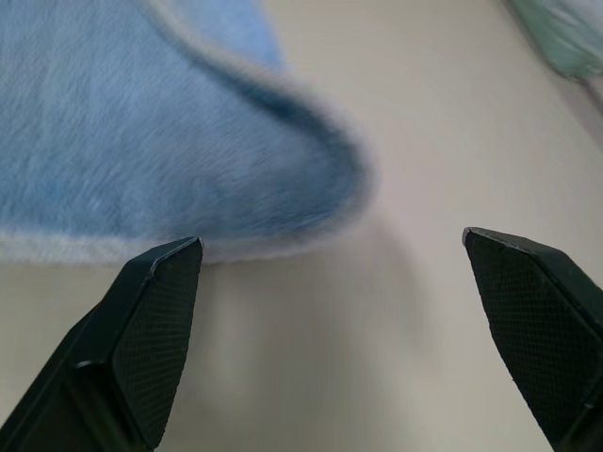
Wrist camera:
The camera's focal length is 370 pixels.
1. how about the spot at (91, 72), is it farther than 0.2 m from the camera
no
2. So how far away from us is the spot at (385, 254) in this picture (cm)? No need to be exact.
The z-distance from the camera to the spot at (385, 254) is 15 cm.
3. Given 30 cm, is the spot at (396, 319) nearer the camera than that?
yes
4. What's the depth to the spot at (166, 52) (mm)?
The spot at (166, 52) has a depth from the camera of 152 mm.
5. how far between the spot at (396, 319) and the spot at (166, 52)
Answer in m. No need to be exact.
Going straight from the spot at (396, 319) to the spot at (166, 52) covers 0.14 m.
